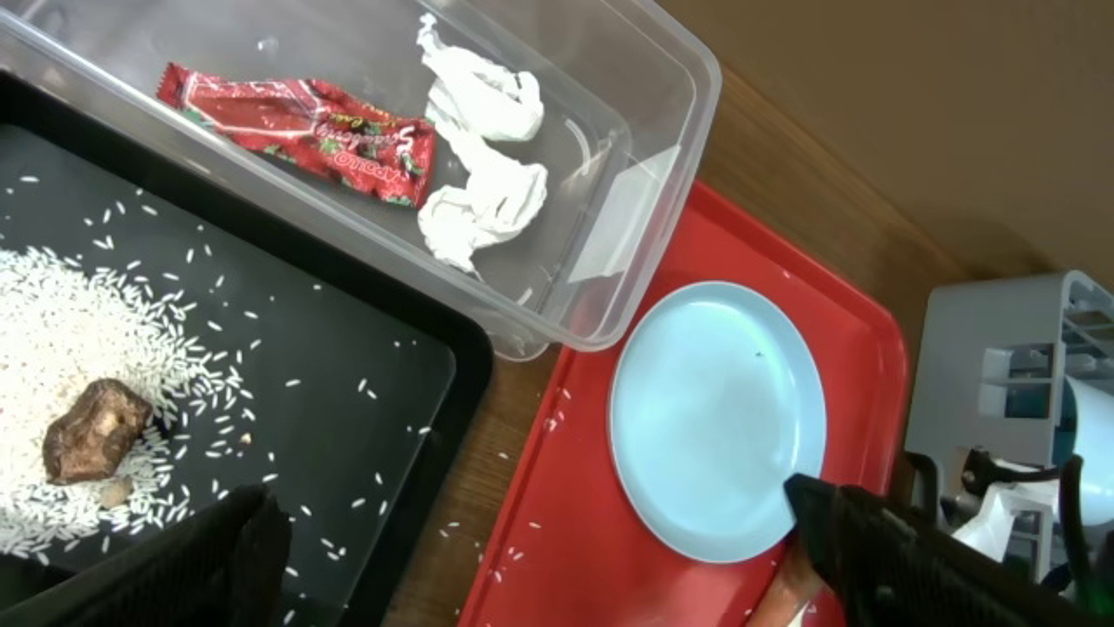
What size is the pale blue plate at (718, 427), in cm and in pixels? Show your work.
Real span ≈ 19.1 cm
Edges: (718, 283), (718, 561)
Apparent span = 561 - 283 = 278 px
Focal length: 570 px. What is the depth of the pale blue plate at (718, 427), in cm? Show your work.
Depth = focal length * real span / apparent span = 570 * 19.1 / 278 = 39.2 cm
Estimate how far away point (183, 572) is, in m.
0.07
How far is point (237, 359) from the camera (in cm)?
28.3
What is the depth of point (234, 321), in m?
0.28
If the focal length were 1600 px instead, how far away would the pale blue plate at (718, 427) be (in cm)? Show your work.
Depth = focal length * real span / apparent span = 1600 * 19.1 / 278 = 109.9 cm
